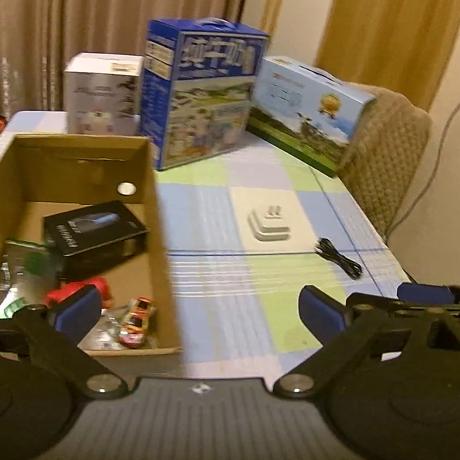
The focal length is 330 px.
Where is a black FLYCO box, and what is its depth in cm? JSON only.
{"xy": [90, 239], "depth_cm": 39.4}
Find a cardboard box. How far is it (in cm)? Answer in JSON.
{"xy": [200, 66], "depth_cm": 52.8}
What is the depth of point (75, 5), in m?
1.17
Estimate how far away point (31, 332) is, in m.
0.08
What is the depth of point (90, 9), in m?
1.23
